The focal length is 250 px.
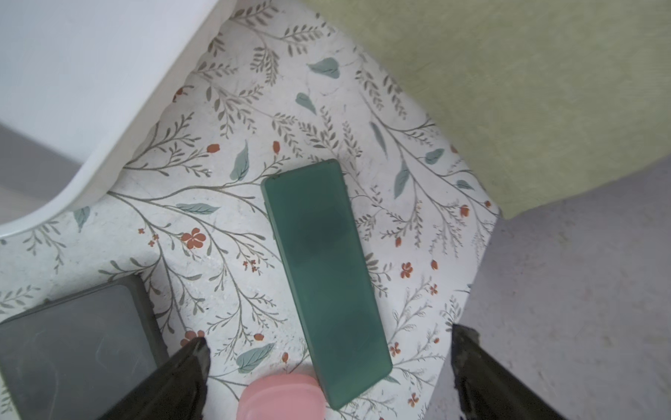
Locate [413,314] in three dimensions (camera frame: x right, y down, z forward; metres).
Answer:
(0.087, 0.108, 0.282)

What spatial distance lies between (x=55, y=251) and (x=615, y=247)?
0.495 m

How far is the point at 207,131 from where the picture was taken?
0.199 m

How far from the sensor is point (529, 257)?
333mm

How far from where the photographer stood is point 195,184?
19.6 cm

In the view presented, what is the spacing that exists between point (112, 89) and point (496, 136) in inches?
12.20

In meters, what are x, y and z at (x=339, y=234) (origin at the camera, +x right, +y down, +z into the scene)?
(0.003, 0.020, 0.225)

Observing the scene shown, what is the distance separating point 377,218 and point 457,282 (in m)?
0.135

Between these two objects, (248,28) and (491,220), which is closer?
(248,28)

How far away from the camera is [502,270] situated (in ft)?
1.161

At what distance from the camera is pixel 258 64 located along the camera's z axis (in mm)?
214

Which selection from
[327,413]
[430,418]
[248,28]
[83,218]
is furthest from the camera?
[430,418]

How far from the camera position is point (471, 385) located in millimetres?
84

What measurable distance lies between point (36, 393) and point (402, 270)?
284 millimetres

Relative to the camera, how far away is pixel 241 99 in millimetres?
209

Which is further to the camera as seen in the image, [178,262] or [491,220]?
[491,220]

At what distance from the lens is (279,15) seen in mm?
221

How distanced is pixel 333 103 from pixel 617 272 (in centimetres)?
32.8

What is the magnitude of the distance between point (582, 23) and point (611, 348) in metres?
0.266

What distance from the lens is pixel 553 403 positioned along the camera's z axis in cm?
25.5

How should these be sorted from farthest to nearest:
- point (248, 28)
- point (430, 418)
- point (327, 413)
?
point (430, 418) > point (327, 413) > point (248, 28)

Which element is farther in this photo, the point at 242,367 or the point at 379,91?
the point at 379,91

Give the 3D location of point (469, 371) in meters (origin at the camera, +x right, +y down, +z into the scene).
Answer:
(0.045, 0.050, 0.084)
